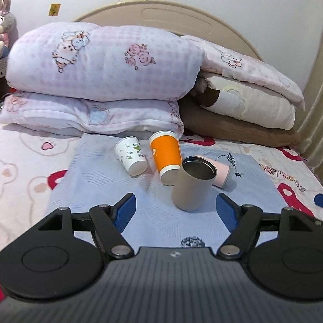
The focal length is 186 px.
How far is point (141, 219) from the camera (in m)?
0.354
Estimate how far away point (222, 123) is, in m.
0.725
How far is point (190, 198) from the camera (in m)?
0.375
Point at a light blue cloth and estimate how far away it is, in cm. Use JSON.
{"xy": [93, 179], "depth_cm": 40.7}
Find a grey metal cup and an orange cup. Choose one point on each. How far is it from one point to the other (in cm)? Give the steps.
Grey metal cup: at (193, 185), depth ≈ 35.3 cm
Orange cup: at (166, 157), depth ≈ 45.5 cm
Offset across the image ≈ 7.6 cm
Depth offset = 45.5 - 35.3 = 10.2 cm
Distance = sqrt(offset across the image^2 + depth offset^2) = sqrt(7.6^2 + 10.2^2) = 12.7 cm
